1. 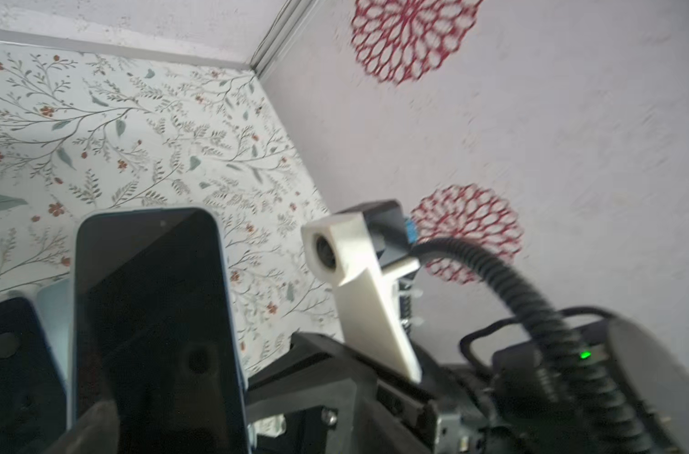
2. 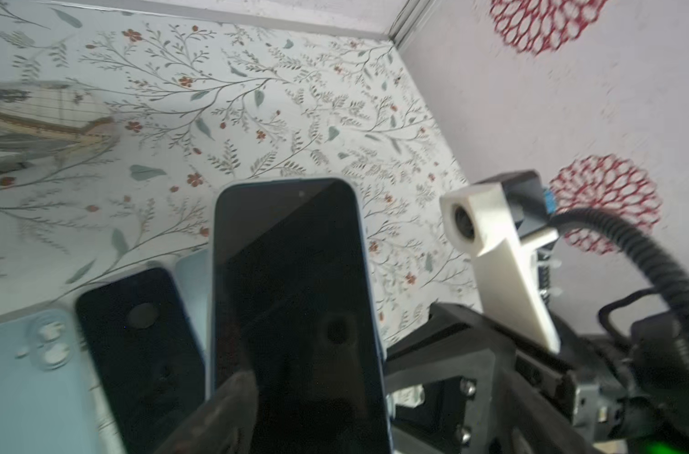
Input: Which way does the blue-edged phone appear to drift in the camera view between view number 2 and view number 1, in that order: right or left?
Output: left
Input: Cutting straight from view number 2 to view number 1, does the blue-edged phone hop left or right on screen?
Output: left
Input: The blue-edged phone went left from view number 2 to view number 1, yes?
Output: yes
